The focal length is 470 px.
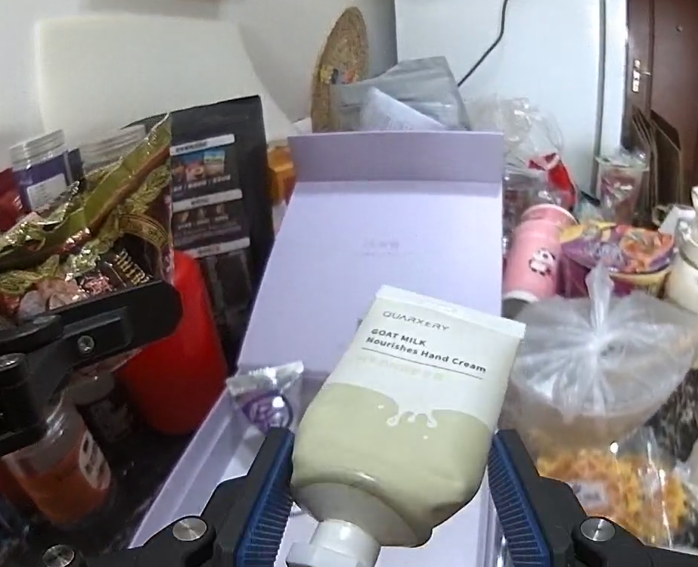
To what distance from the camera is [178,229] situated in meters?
0.433

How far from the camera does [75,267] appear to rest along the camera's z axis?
0.433 ft

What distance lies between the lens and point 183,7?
549mm

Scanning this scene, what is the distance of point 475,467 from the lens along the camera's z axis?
101 millimetres

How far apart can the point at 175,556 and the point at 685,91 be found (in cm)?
396.0

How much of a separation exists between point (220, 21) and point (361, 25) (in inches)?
8.90

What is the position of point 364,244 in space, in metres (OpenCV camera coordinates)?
(0.014, -0.037, 0.438)

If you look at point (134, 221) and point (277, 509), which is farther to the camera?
point (134, 221)

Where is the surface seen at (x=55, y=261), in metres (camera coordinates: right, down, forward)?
(-0.092, -0.008, 0.126)

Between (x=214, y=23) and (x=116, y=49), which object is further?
(x=214, y=23)

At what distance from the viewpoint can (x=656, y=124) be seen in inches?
45.45

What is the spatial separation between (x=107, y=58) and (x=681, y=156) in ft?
3.436

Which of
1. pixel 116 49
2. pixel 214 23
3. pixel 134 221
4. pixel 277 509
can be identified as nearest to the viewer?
pixel 277 509

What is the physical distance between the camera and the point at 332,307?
40.7 centimetres

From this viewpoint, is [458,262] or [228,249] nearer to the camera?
[458,262]

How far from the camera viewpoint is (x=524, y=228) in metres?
0.536

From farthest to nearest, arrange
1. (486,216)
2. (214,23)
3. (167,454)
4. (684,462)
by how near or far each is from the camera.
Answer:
1. (214,23)
2. (486,216)
3. (167,454)
4. (684,462)

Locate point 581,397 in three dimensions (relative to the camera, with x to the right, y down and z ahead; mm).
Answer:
(155, 75, 277)

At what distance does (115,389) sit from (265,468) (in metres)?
0.329

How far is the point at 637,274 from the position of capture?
0.387 m

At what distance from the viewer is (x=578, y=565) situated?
64mm

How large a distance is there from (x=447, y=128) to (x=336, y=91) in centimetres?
19.6

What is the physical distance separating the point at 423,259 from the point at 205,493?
10.74 inches
